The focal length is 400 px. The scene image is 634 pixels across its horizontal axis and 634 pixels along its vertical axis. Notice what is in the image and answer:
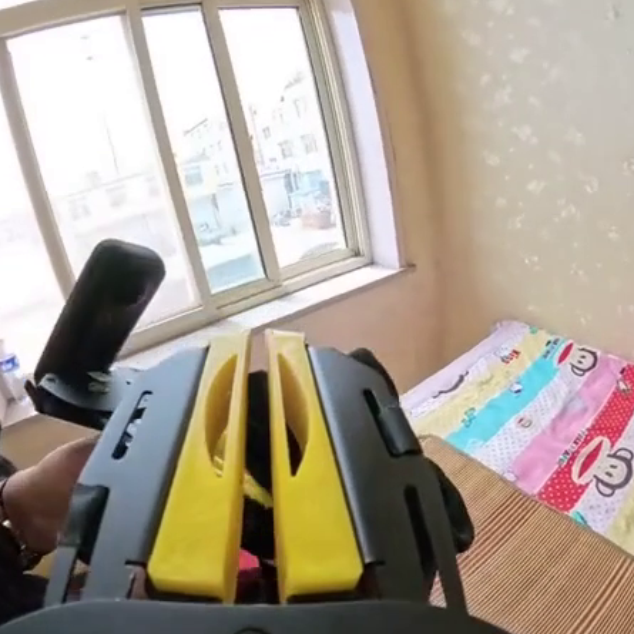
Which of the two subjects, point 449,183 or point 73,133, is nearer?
point 73,133

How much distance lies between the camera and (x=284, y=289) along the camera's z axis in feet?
5.956

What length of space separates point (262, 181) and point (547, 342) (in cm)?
142.9

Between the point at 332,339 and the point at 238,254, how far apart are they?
0.576 m

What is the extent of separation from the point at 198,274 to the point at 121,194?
1.525 feet

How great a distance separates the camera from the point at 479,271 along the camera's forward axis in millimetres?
1869

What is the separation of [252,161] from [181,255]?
0.524 m

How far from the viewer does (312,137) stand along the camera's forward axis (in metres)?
1.841

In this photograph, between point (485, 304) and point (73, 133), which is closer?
point (73, 133)

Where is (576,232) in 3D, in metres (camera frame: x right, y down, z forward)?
(1.022, -0.334, 1.390)

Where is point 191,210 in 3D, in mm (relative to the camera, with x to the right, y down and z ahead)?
(-526, -464, 1612)

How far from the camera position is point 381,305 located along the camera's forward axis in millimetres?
1906

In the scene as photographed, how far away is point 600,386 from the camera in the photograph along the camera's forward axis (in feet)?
4.048

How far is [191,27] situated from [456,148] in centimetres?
129.7

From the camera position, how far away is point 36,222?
4.099 ft

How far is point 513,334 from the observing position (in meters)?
1.683

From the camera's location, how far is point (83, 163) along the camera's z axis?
4.313 ft

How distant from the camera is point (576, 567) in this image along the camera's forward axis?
696mm

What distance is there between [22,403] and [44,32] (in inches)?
58.77

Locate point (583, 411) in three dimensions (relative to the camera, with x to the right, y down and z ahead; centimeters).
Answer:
(89.4, 29.0, 115.6)

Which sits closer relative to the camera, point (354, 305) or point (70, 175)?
point (70, 175)
